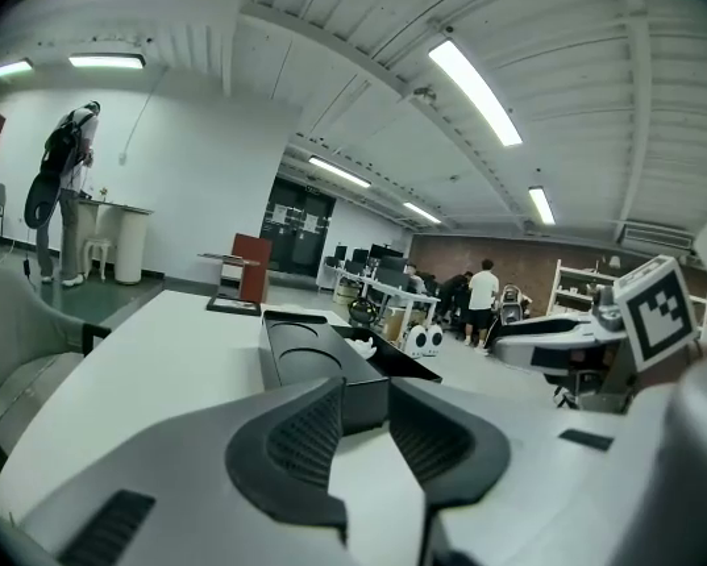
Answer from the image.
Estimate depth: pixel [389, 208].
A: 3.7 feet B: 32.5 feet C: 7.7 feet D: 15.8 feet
D
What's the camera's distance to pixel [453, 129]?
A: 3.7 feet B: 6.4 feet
B
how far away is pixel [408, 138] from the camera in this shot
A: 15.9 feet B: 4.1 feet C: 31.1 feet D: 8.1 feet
D
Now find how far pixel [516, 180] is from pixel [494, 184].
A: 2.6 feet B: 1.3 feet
B
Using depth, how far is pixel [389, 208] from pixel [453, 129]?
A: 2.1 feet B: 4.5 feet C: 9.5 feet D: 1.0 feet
C
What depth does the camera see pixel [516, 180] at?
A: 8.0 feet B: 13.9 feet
A
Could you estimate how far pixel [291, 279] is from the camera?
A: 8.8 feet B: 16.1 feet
B
